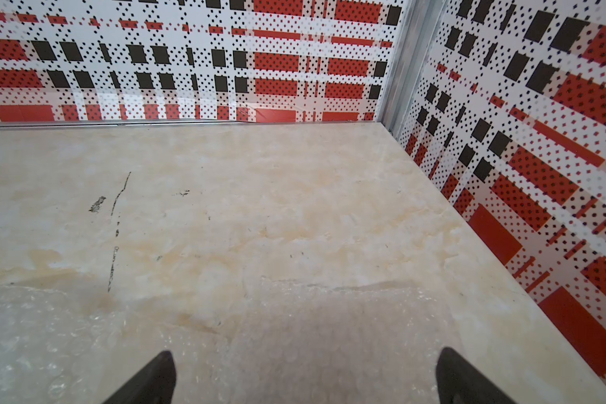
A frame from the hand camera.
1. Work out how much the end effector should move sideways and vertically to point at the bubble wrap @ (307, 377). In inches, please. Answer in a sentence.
Translate 0.2 inches right and 3.0 inches down.
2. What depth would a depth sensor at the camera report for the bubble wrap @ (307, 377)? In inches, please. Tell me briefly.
About 6.8 inches.
